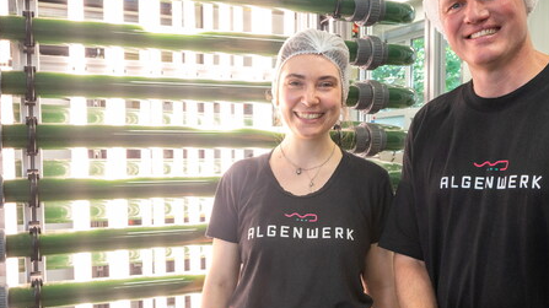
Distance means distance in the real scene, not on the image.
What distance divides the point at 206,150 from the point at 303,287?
75 centimetres

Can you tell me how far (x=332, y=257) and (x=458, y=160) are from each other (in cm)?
38

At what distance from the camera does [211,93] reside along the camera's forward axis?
5.39 feet

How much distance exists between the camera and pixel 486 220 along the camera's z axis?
1125 millimetres

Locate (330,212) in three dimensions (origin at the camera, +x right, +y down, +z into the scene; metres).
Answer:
(0.14, 0.15, 1.36)

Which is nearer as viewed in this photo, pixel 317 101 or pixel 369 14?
pixel 317 101

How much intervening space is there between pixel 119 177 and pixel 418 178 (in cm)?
84

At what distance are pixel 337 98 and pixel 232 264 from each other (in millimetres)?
518

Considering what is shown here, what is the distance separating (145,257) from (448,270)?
0.95 metres

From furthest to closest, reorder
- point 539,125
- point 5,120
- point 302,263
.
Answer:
point 5,120 > point 302,263 > point 539,125

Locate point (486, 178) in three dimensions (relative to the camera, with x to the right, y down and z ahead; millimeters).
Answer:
(445, 52, 1140)

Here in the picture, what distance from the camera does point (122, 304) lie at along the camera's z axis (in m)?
1.68

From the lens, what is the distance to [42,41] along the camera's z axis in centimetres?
150

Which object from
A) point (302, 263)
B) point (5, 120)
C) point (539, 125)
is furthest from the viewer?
point (5, 120)

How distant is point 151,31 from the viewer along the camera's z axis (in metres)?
1.58

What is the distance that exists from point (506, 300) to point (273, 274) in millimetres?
534

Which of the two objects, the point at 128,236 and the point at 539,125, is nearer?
the point at 539,125

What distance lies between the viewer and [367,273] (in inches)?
57.7

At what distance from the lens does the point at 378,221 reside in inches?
55.9

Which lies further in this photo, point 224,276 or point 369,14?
point 369,14

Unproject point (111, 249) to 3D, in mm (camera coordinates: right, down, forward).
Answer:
(-456, 268, 1524)

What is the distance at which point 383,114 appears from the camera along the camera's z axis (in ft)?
21.0

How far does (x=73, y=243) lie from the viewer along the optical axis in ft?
4.92
